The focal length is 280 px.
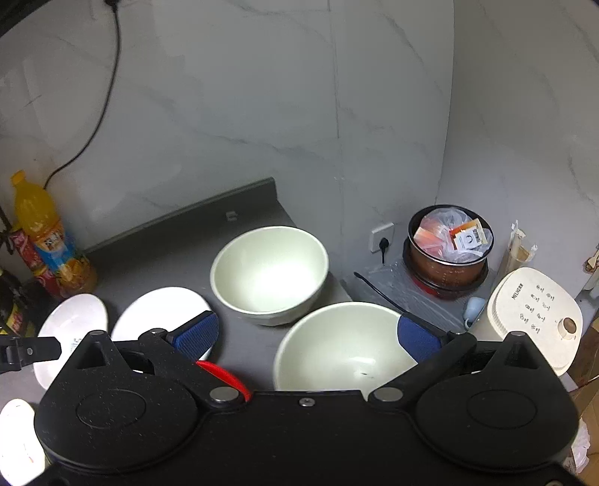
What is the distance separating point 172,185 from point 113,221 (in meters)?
0.147

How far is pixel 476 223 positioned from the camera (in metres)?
0.580

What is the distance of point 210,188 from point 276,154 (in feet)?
0.491

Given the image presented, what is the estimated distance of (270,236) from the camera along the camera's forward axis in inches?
15.77

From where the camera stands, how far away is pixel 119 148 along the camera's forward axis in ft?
1.275

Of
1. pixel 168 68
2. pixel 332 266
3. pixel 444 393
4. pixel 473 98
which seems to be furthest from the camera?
pixel 332 266

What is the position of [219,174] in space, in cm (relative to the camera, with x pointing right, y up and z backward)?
(-17.0, 14.6, -51.3)

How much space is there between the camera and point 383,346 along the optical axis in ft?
0.933

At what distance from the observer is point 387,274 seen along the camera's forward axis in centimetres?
71.1

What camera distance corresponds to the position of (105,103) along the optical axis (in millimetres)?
329

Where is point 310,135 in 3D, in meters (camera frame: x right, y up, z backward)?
(0.008, 0.235, -0.545)

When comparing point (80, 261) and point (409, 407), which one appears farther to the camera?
point (80, 261)

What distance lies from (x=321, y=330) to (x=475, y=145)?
0.664 metres

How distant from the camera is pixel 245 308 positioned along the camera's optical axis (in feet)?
1.220

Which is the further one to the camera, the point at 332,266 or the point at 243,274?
the point at 332,266

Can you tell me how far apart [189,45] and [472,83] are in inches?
25.91

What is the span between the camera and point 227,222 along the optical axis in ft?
1.784

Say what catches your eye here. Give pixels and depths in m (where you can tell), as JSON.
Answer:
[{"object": "red ribbed bowl", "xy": [225, 378]}, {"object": "black cable", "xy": [106, 101]}, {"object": "white appliance", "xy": [532, 314], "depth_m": 0.316}]
